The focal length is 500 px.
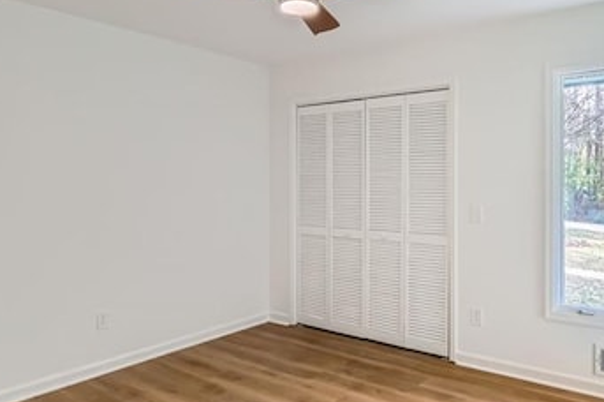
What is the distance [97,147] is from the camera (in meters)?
3.64

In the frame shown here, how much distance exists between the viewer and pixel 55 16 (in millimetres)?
3380

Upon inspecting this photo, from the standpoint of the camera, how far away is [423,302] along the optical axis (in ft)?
12.8

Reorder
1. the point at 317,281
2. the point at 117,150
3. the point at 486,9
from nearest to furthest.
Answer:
the point at 486,9, the point at 117,150, the point at 317,281

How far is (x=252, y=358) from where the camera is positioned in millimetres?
3899

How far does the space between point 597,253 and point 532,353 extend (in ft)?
2.65

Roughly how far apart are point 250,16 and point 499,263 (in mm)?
2417

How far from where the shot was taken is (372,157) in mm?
4165

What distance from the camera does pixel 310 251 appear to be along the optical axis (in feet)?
15.3

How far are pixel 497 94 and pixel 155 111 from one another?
2.58m

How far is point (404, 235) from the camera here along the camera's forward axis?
3997mm

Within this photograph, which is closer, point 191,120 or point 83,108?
point 83,108

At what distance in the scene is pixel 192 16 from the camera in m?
3.40

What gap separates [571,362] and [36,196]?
11.9 feet

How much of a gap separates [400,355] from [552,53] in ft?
8.07

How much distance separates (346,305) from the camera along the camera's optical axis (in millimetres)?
4409

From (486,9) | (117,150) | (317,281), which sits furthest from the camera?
(317,281)

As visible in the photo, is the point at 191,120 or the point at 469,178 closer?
the point at 469,178

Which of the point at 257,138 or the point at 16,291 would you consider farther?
the point at 257,138

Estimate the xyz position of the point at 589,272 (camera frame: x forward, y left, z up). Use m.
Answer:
(3.08, -1.86, -0.46)

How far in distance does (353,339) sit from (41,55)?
3167 millimetres

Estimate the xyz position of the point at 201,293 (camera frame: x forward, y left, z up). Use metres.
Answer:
(4.34, 0.83, -0.78)

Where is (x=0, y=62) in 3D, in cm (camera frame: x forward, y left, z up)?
(316, 182, 85)
